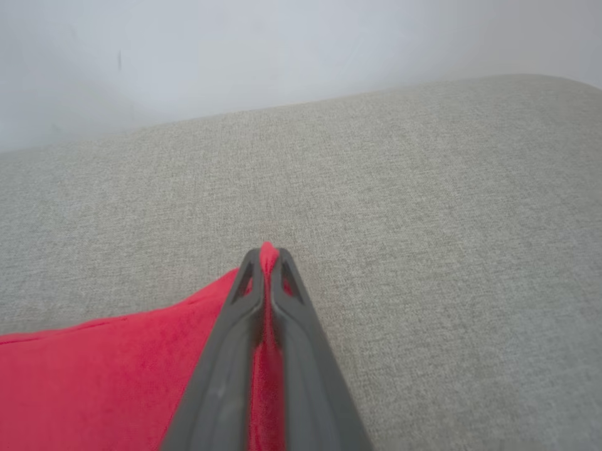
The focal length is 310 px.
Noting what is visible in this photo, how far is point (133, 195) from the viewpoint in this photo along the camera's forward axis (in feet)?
0.553

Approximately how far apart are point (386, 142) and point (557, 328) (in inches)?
5.11

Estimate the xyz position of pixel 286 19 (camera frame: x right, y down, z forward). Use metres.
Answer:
(-0.014, -0.210, 0.307)

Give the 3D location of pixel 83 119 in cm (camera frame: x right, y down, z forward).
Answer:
(-26.0, -12.7, 34.4)

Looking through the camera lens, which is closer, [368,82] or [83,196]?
[83,196]

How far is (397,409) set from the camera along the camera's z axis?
108mm

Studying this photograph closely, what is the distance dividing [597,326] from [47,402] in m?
0.213

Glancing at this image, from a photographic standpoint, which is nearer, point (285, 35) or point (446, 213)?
point (446, 213)

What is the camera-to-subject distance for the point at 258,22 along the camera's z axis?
0.304m

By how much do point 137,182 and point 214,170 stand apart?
0.046 m

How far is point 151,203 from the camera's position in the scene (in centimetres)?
16.5

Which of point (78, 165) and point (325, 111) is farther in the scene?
point (325, 111)

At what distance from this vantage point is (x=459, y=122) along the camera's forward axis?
0.217 m

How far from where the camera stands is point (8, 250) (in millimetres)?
144

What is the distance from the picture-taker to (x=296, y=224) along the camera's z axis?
0.515 ft

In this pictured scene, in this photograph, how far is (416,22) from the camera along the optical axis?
0.331 m

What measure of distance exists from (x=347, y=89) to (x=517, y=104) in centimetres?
19.3
